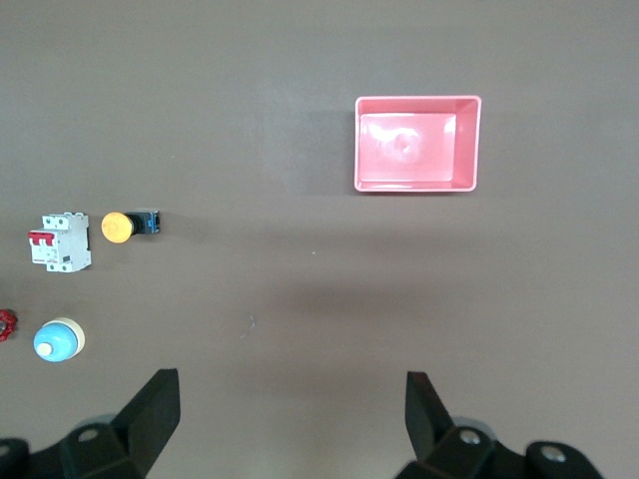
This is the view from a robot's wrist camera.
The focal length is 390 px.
Tell me how much farther the gripper must advance to line up with the yellow button.
Still 324 mm.
Tell me how much farther the gripper must advance to line up with the pink box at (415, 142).
Still 371 mm.
Please state the horizontal and vertical adjustment that aligns the gripper's axis with the yellow button.
I'd say 242 mm to the left and 44 mm up.
vertical distance from gripper axis to the pink box (gripper frame)?
You need 150 mm up.
